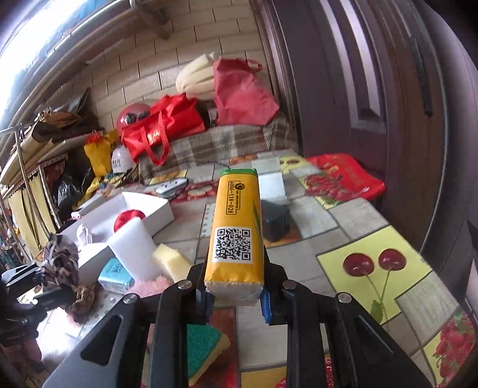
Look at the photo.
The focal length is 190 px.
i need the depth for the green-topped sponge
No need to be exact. roughly 11 centimetres
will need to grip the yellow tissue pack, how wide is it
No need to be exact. roughly 2 centimetres
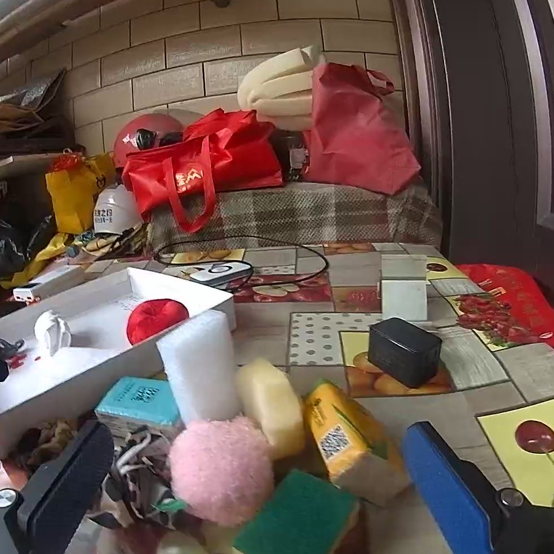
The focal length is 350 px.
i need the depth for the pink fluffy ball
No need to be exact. roughly 17 centimetres
